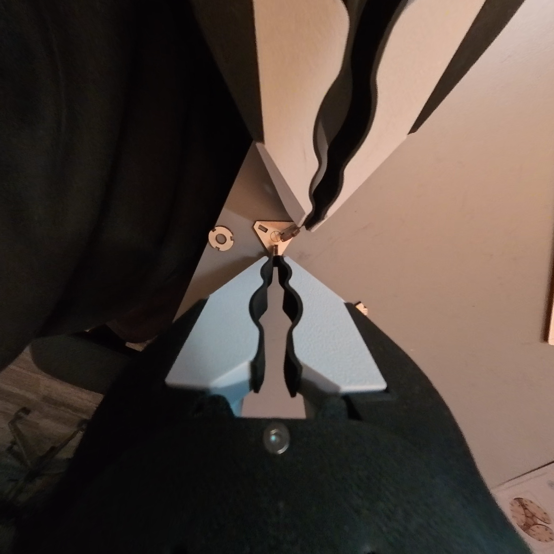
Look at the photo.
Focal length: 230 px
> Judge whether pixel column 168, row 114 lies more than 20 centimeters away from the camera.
no
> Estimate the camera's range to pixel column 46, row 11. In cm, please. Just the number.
8.9
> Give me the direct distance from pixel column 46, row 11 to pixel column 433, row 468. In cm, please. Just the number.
18.8
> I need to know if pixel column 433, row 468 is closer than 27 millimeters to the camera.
no
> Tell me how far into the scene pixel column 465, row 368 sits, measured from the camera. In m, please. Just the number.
0.206
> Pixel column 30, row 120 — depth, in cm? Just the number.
10.1
